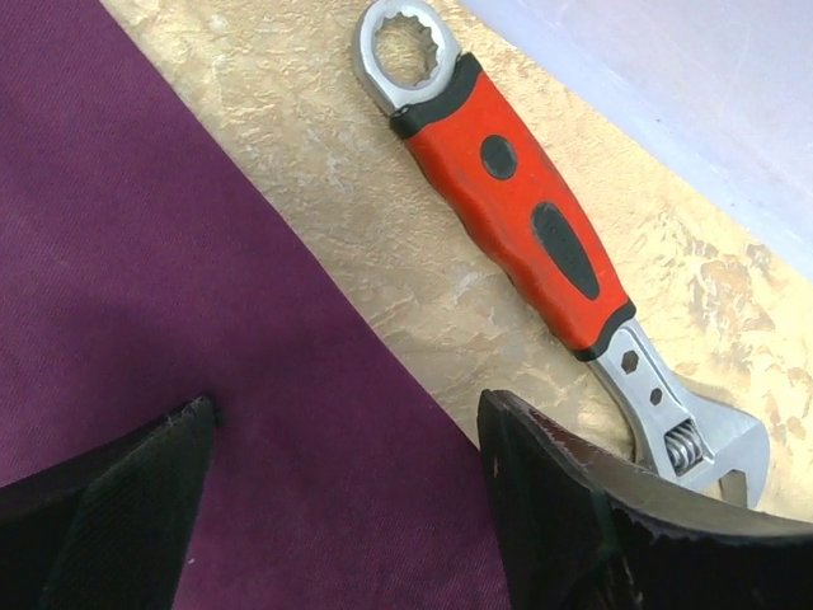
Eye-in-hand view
Operator: If the end effector travels 4 centimetres straight along where it's pointed, does it stop short of the cloth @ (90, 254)?
(A) No
(B) Yes
Robot: (A)
Operator: If the end effector travels 10 centimetres straight along where it's pointed, does it stop short of the red-handled wrench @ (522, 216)?
(A) No
(B) Yes
Robot: (A)
Operator: Estimate how far the red-handled wrench sits to the left or right of the gripper tips.
(A) right: 5.2 centimetres
(B) left: 5.2 centimetres
Robot: (A)
Operator: Tell me the sideways distance I'd have to cover to line up with the cloth.
(A) right: 6.6 centimetres
(B) left: 6.6 centimetres
Robot: (B)
